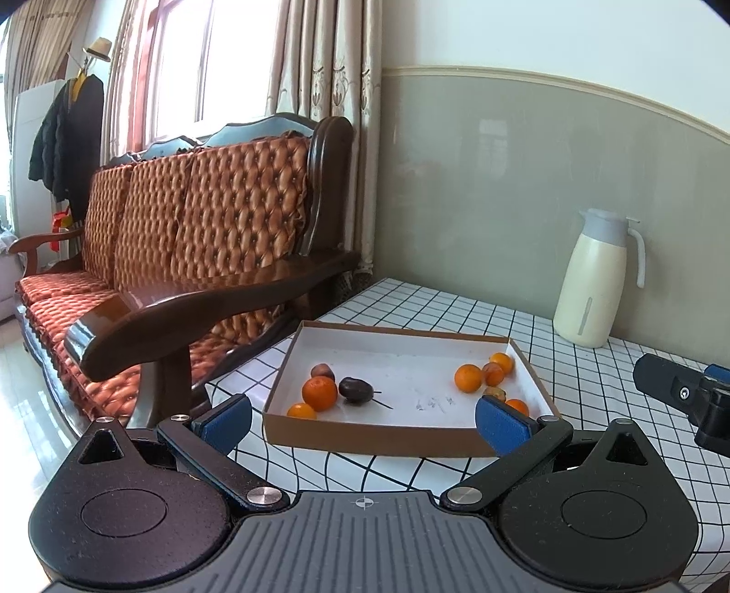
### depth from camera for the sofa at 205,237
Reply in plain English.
Around 33.8 inches.

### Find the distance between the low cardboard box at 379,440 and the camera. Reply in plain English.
That's 12.9 inches.

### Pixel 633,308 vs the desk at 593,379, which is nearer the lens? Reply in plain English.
The desk at 593,379.

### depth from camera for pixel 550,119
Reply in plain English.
23.0 inches or so.

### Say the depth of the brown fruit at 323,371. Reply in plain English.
Maybe 16.5 inches.

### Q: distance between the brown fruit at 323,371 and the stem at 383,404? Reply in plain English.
Around 3.4 inches, point to point.

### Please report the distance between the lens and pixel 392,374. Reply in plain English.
Its depth is about 18.7 inches.

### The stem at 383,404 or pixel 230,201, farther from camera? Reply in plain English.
Pixel 230,201 sits farther back.

